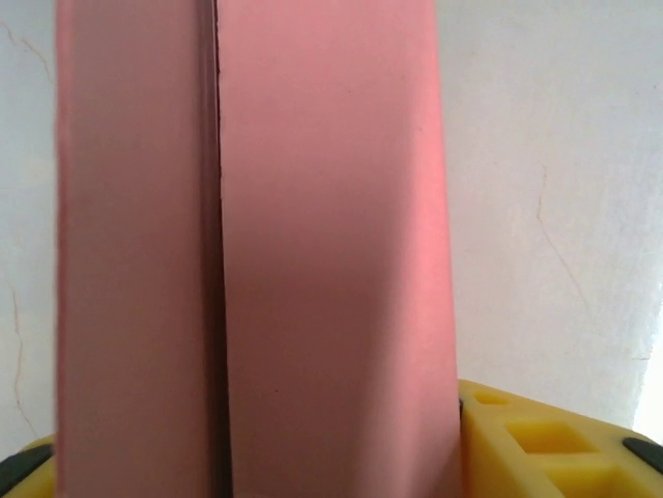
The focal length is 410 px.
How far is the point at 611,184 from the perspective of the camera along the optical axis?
148 millimetres

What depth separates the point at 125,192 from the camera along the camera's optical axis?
0.061 metres

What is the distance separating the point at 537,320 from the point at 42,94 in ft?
0.932

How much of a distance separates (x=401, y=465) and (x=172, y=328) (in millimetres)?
42

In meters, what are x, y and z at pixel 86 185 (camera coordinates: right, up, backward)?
(-0.036, 0.009, -0.060)

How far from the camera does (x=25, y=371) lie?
0.816 ft

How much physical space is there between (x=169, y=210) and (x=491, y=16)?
155 millimetres

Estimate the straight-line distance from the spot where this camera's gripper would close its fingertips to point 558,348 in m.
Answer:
0.106

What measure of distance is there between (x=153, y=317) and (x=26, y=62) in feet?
0.857

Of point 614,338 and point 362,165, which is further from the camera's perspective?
point 614,338

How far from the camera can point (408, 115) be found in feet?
0.218

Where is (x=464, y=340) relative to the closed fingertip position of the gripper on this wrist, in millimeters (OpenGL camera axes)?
(53, -3, -73)

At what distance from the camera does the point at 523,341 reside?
0.160 meters

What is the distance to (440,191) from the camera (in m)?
0.068

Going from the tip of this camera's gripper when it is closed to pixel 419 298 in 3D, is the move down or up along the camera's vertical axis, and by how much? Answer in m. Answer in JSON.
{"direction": "up", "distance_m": 0.027}

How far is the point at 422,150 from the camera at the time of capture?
6.7 centimetres

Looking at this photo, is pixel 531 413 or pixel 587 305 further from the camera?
pixel 587 305

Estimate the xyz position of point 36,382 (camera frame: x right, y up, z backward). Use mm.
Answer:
(-180, -82, -246)

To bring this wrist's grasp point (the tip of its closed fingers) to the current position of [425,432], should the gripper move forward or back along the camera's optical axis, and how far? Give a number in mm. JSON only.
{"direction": "back", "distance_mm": 28}

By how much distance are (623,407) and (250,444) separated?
6.02 inches

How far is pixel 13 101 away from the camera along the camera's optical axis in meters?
0.241

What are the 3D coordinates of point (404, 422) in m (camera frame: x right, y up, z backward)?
(0.012, -0.028, -0.065)

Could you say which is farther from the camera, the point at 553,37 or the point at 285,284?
the point at 553,37

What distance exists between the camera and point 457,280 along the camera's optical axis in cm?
16.7

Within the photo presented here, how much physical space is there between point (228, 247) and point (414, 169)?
0.106 feet
